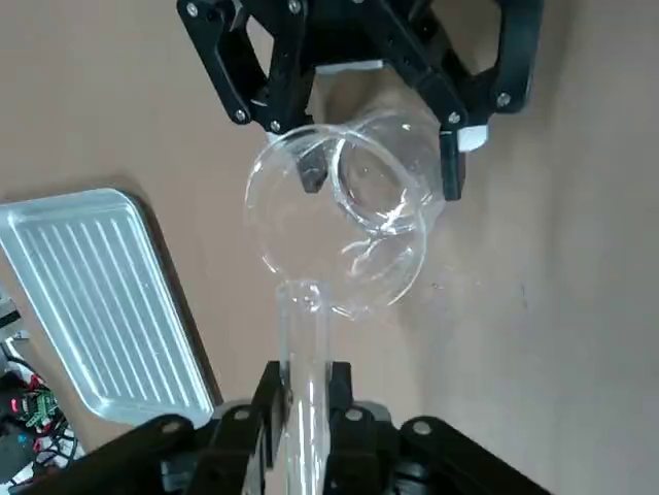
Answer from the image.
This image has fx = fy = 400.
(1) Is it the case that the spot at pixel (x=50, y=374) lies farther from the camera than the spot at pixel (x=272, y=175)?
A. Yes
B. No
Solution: A
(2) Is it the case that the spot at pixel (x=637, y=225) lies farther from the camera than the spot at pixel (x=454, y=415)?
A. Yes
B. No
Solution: B
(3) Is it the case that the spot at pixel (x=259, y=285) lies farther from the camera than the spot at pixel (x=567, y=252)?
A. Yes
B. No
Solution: A
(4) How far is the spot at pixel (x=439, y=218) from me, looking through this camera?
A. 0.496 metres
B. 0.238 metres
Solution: B
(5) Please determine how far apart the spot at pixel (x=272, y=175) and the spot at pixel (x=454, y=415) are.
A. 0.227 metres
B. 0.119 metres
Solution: A
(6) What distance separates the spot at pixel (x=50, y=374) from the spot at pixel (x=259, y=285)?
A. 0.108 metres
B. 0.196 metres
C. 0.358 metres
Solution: C
